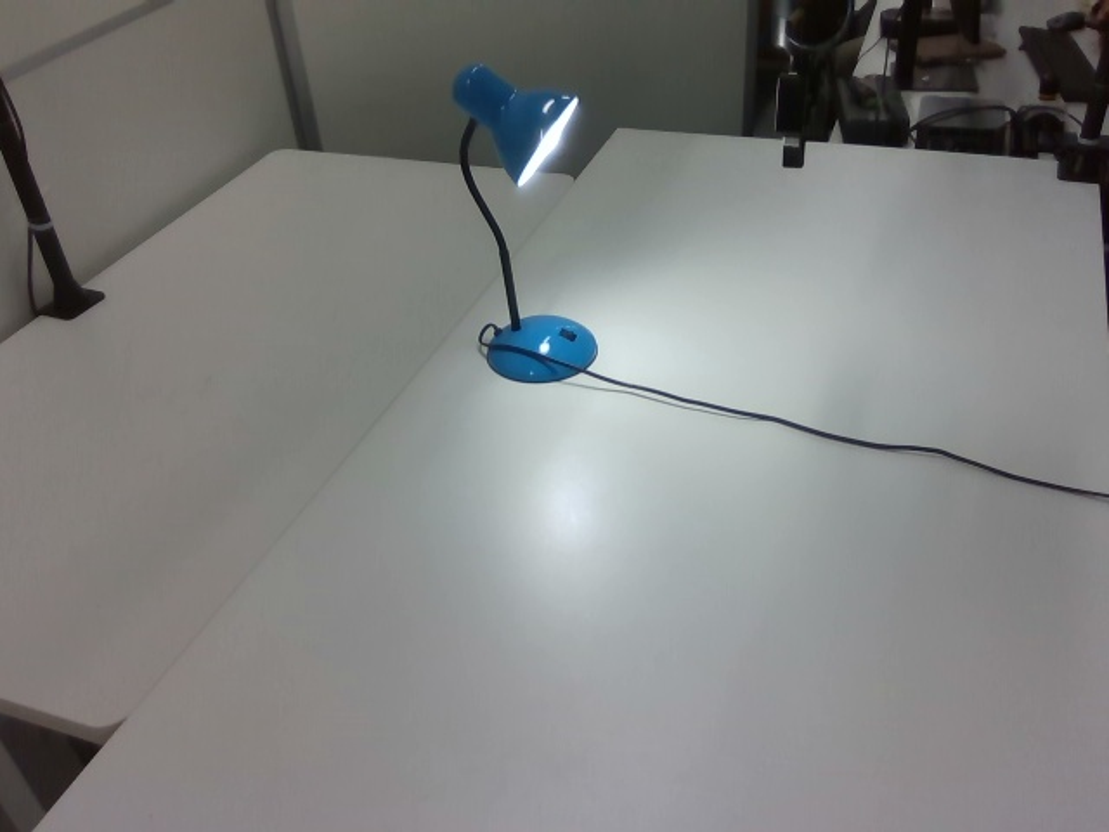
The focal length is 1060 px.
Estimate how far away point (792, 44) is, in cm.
104.6
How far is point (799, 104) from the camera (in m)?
1.042
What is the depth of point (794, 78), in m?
1.034
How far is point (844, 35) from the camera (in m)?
1.051
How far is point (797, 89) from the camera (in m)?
1.036
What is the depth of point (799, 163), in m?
1.101
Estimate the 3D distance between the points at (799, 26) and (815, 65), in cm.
5.2
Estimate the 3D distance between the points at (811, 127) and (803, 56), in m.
0.132
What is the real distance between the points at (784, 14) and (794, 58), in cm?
4.3
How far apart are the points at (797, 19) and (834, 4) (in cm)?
3.7
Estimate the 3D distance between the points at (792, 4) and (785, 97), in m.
0.093
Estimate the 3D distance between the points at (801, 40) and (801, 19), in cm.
2.0
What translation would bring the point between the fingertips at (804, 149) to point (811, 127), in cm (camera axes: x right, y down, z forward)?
1.4, -3.2, 2.7
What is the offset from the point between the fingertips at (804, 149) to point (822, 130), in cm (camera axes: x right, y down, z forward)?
2.5, -2.7, 2.4
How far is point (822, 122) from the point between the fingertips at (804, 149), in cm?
4.6
